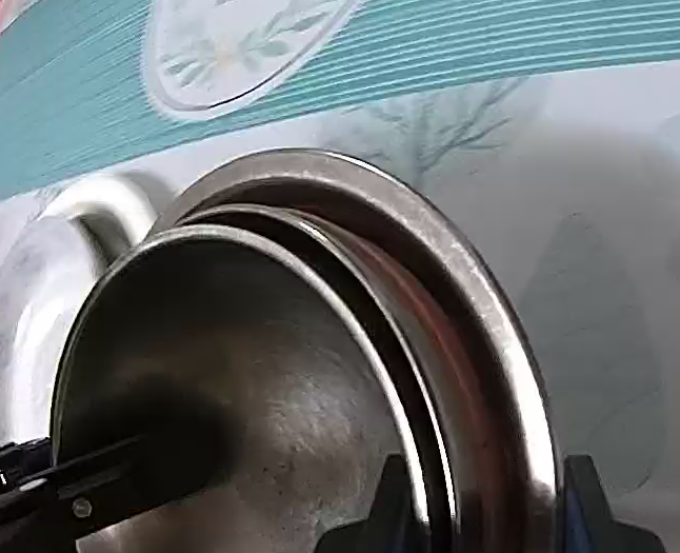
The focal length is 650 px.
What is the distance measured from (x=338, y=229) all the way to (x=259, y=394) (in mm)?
51

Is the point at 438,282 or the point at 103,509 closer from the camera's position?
the point at 438,282

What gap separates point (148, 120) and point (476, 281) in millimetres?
291

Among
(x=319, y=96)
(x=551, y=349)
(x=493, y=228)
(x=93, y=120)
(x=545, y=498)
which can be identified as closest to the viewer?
(x=545, y=498)

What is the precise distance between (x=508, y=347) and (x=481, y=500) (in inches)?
1.10

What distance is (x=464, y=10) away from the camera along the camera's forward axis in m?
0.232

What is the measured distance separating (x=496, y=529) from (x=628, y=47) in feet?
0.524

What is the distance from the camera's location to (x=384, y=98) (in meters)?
0.246

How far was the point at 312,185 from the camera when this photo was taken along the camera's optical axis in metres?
0.141

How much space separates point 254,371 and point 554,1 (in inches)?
6.46

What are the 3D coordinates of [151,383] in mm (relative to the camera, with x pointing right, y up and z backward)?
(-50, -27, -161)

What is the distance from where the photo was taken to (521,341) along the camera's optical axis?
11.1 centimetres

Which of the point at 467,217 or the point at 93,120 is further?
the point at 93,120

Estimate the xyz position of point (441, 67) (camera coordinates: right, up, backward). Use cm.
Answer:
(3.6, 7.9, -23.2)

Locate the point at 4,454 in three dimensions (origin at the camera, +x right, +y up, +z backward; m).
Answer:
(-0.116, -0.056, -0.190)

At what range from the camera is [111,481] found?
14.5cm

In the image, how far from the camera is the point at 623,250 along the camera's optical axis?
175 mm

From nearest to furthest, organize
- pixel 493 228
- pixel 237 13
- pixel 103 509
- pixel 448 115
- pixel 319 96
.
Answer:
pixel 103 509
pixel 493 228
pixel 448 115
pixel 319 96
pixel 237 13

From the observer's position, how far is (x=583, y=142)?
19.0 cm

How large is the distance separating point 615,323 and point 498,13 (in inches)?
4.94

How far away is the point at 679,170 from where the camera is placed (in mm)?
169

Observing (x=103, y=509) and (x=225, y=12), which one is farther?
(x=225, y=12)

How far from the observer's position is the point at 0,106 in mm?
566
